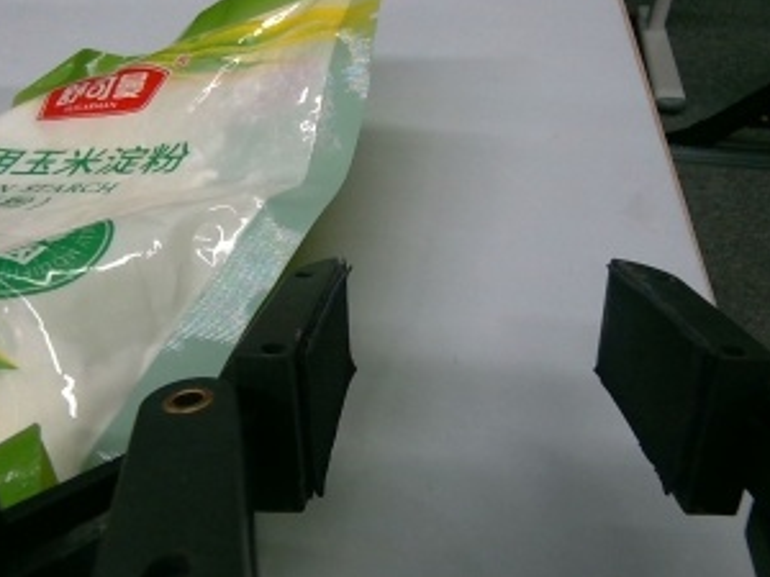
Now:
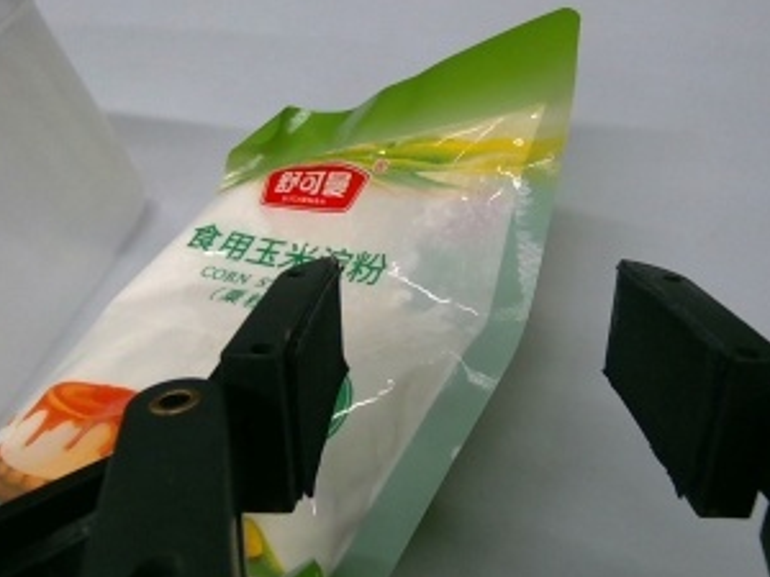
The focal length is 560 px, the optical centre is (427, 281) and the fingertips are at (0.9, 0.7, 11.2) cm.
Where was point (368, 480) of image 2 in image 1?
[140, 340]
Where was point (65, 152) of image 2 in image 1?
out of view
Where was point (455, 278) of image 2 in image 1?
[267, 146]
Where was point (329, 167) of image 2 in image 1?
[123, 72]
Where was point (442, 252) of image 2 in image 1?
[252, 125]
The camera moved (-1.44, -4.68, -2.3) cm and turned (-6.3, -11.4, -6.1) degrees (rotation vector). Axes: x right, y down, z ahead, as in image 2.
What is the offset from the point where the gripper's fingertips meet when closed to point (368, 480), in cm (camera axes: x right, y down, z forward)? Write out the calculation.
In image 1: (140, 340)
Lens distortion: small
Corrected for the turn = (140, 340) rotated by (6.3, 11.4, 6.1) degrees = (269, 253)
Disparity in y = 253 - 480 = -227 px
Pixels from centre = 253 - 281 = -28 px
Depth = (focal length · move down - pixels from centre · move ahead) / disparity = (560 · (-4.68) - (-28) · (-2.3)) / (-227) = (-2620.8 - 64.4) / (-227) = -2685.2 / (-227) = 11.8 cm
Right of the camera = (x - centre x) · depth / focal length = (368 - 427) · 11.8 / 560 = -1.2 cm
Down from the camera = (y - centre y) · depth / focal length = (480 - 281) · 11.8 / 560 = 4.2 cm
Offset = (right, down, depth) - fingertips = (-1.2, 4.2, 11.8) - (0.9, 0.7, 11.2) = (-2.1, 3.5, 0.6) cm
Would closing now pinch that exact spot? no
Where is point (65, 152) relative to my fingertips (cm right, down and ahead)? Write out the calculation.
In image 1: out of view, so can't triangulate
Depth ≈ 19.0 cm
Right of the camera = (x - centre x) · depth / focal length = (65 - 427) · 19.0 / 560 = -12.3 cm
Down from the camera = (y - centre y) · depth / focal length = (152 - 281) · 19.0 / 560 = -4.4 cm
Offset = (right, down, depth) - fingertips = (-12.3, -4.4, 19.0) - (0.9, 0.7, 11.2) = (-13.2, -5.1, 7.8) cm
Would closing now pinch that exact spot? no
